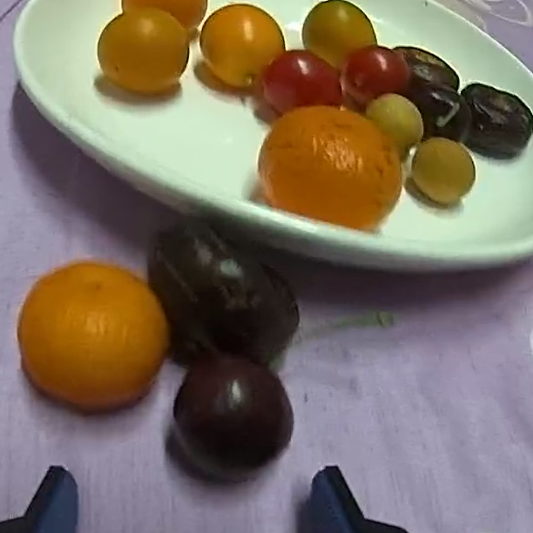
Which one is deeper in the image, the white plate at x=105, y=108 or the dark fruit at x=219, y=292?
The more distant is the white plate.
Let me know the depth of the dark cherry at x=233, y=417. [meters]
It's about 0.116 m away.
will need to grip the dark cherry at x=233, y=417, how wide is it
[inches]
Roughly 1.1 in.
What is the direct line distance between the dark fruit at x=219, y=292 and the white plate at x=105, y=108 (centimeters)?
Roughly 11.2 cm in a straight line.
